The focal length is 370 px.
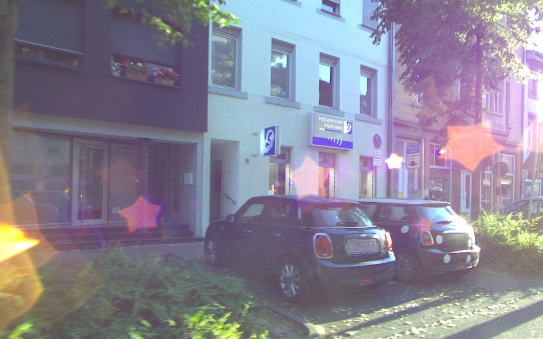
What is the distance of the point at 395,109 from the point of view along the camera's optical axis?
640 inches

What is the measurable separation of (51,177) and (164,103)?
3526 mm

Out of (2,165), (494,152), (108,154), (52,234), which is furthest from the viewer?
(494,152)

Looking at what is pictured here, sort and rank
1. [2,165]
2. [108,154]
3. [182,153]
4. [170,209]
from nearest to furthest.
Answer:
[2,165] → [108,154] → [182,153] → [170,209]

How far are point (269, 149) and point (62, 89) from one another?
18.3ft

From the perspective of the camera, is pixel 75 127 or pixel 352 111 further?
pixel 352 111

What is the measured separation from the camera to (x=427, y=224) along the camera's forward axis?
6.66m

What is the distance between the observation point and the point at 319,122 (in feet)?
44.0

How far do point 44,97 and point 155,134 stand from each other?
9.04 ft

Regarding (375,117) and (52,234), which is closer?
(52,234)

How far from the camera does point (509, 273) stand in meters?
7.55

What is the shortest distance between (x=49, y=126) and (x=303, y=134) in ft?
25.8

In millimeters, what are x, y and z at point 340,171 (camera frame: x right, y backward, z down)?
(2575, -14204, 76)

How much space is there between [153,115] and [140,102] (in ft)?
1.50

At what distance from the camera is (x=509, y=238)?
27.6 ft

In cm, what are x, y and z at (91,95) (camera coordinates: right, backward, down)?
(-441, -890, -174)

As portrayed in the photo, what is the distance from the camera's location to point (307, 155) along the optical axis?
13.2 m

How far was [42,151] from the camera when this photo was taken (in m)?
9.26

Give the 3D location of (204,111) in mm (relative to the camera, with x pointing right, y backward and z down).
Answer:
(-1970, -10952, -1628)

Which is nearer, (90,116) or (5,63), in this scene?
(5,63)

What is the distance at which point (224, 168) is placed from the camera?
1219 cm

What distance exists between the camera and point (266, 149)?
11.1m

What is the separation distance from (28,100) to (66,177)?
81.3 inches
